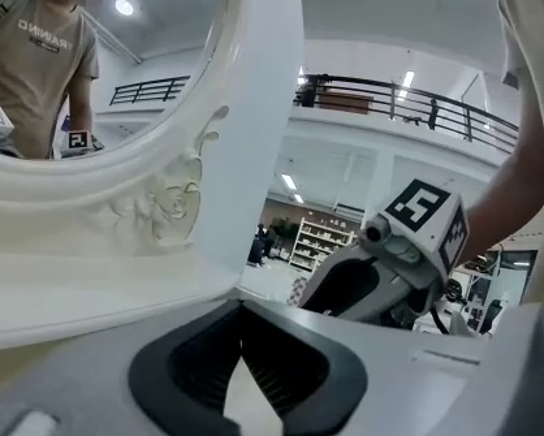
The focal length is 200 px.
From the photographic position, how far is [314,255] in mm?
6784

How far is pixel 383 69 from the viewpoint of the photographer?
335.4 centimetres

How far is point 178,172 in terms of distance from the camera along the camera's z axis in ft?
1.035

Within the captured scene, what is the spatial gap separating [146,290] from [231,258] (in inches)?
21.13

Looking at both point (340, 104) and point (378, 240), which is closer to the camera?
point (378, 240)

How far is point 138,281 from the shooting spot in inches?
7.93

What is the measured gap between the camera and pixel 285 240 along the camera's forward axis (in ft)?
22.243

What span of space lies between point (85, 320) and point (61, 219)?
0.127 metres

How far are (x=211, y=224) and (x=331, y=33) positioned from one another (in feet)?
17.368

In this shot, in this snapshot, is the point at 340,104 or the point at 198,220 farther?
the point at 340,104

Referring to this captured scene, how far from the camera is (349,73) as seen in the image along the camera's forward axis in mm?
3600

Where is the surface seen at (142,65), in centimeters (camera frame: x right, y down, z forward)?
(-376.1, -463.1, 412.8)

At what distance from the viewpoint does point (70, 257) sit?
0.165 m

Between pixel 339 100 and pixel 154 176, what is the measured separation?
385.6 cm

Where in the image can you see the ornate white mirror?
[72, 33]

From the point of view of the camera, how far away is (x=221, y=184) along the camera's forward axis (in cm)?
49.0

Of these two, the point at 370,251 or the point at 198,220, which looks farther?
the point at 198,220

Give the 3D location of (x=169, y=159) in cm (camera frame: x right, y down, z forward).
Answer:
(-15.9, -9.2, 27.3)
